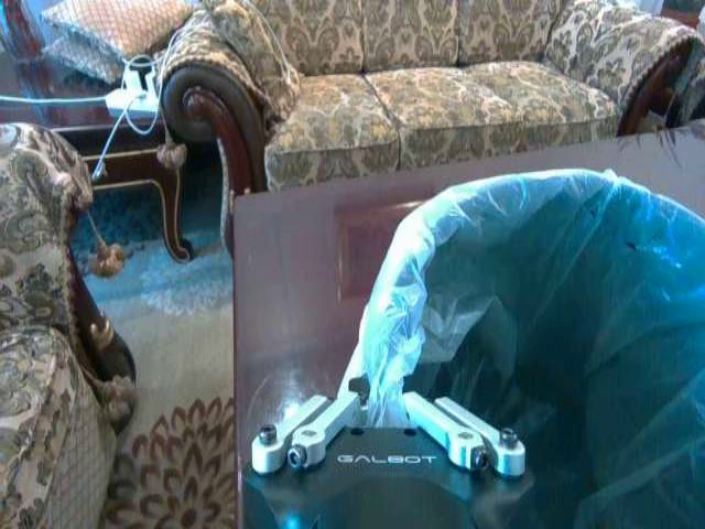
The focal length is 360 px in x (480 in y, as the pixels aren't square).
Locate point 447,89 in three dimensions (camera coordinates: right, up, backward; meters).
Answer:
(0.398, 0.589, -1.587)

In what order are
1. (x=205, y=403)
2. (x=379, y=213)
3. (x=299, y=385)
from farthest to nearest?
(x=205, y=403)
(x=379, y=213)
(x=299, y=385)

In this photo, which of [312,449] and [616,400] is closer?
[312,449]

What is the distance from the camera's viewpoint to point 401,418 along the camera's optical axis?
16.1 cm

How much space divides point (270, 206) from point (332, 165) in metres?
0.480

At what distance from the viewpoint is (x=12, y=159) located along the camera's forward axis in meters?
0.728

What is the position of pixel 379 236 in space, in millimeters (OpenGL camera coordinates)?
(49, 52, -828)

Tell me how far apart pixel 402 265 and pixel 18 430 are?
0.754 m

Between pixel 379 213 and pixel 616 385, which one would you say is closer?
pixel 616 385

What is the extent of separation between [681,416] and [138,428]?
127.4 centimetres

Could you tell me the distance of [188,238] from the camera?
161.1 centimetres

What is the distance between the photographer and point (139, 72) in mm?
1263

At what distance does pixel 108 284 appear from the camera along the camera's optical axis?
1.441 meters

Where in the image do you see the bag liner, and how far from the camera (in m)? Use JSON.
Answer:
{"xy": [441, 277], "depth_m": 0.226}

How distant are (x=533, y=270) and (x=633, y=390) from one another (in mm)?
94

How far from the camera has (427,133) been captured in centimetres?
139.3

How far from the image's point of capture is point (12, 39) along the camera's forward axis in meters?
1.541

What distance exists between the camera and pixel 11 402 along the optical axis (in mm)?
621
